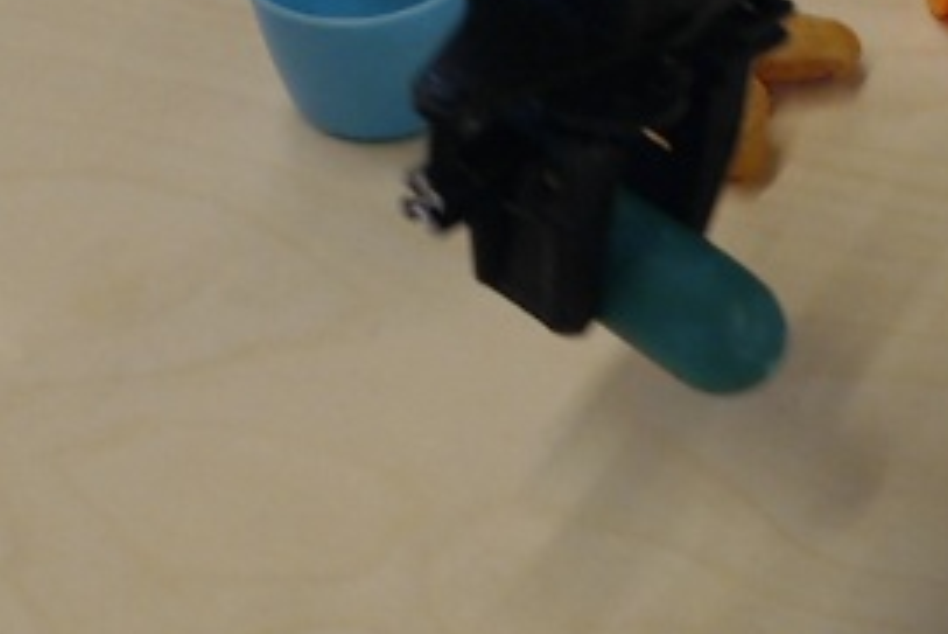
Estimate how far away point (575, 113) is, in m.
0.40
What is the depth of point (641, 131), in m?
0.43
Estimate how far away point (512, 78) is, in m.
0.37
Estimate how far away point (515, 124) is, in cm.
38.5
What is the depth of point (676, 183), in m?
0.43
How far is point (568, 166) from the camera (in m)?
0.38
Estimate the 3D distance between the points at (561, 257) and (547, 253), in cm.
0.3
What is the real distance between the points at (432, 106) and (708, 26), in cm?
7.3
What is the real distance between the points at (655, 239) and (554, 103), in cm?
6.4
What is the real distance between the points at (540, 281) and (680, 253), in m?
0.04
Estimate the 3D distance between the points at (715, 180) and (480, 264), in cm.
5.1
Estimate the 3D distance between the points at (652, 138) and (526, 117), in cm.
5.3
